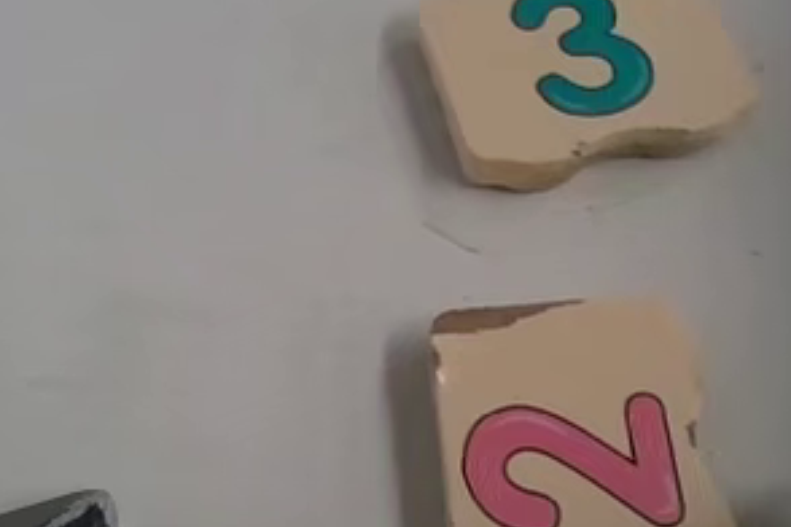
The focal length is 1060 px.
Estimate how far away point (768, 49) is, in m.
0.129
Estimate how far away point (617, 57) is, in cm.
12.3
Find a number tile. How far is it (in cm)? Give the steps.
Position in the image: (590, 520)
Edge pixels: (446, 486), (701, 459)
Span in the image = sqrt((701 - 446)**2 + (486 - 459)**2) = 256 px
True span ~ 2.5 cm
Depth = focal length * true span / span in the image = 1060 * 2.5 / 256 = 10.4 cm
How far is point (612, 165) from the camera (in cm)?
12.0
